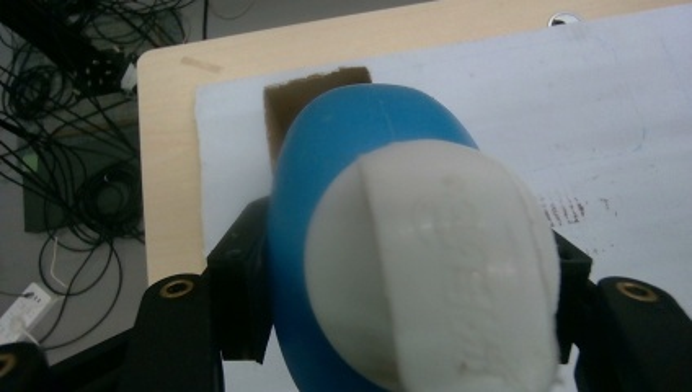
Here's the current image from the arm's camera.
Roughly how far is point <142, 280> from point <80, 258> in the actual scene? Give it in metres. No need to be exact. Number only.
0.22
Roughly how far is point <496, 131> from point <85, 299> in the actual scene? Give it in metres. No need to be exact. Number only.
1.24
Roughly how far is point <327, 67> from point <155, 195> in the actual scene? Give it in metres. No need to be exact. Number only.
0.30
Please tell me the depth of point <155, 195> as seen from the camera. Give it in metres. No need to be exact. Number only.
0.48
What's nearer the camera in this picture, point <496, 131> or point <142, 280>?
point <496, 131>
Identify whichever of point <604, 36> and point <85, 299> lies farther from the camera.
point <85, 299>
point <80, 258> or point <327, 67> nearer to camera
point <327, 67>
